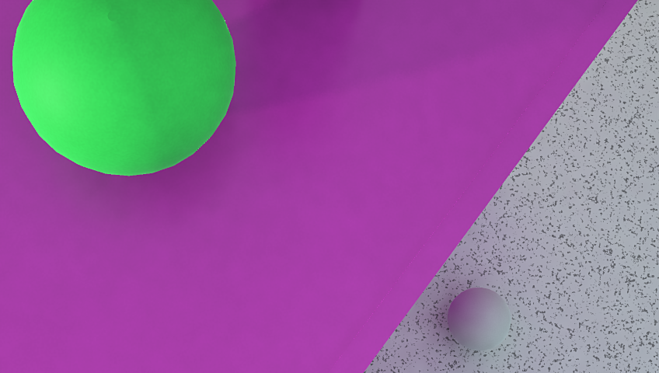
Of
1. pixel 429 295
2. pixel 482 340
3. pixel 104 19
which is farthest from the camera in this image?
pixel 429 295

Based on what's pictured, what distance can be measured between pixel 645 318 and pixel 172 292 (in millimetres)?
488

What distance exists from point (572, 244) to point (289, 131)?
1.444ft

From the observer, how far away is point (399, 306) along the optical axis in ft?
0.905

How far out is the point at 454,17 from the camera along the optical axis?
30.7cm

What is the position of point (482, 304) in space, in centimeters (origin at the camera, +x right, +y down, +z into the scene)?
(10.1, 7.8, 61.9)

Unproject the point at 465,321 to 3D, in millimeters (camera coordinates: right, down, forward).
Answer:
(90, 89, 618)

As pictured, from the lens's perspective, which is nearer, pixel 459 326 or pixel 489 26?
pixel 489 26

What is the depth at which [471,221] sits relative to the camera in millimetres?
286

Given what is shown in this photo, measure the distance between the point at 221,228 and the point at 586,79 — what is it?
51.1cm

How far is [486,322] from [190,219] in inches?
14.77

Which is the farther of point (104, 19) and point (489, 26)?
point (489, 26)

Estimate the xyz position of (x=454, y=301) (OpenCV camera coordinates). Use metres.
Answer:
(0.084, 0.078, 0.633)

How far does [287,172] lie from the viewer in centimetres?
28.5

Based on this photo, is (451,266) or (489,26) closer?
(489,26)

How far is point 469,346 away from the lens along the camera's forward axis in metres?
0.627

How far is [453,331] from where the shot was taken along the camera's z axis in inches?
24.74

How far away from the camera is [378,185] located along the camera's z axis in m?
0.287

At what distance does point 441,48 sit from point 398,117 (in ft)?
0.094

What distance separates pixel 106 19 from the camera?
0.229 metres

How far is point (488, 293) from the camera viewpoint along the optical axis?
0.627 m

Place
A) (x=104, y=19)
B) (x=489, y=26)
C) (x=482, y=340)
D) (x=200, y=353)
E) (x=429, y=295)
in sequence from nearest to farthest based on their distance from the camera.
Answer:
(x=104, y=19), (x=200, y=353), (x=489, y=26), (x=482, y=340), (x=429, y=295)

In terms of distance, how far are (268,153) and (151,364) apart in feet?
0.236
